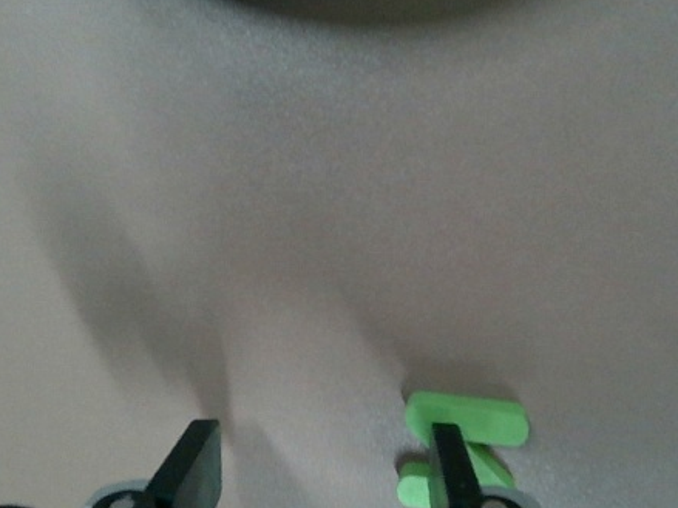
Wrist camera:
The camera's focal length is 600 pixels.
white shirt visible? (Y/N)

N.

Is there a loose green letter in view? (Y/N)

Y.

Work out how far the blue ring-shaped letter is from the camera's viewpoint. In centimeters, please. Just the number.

Not visible.

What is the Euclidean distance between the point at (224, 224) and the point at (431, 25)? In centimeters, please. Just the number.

7.4

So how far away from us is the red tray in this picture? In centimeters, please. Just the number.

No red tray in this image.

